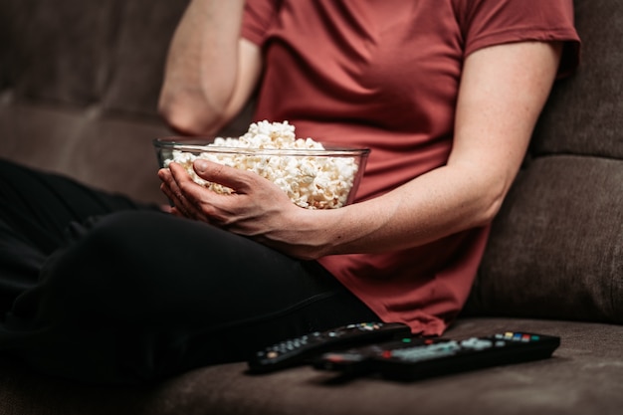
- How far is the clear glass bowl from where the picture was taken (feet)?
= 4.4
- Give me a length estimate for the bowl rim. Report lengths in feet.
= 0.8
- What is the distance between the camera and the bowl rim (feet)?
= 4.4
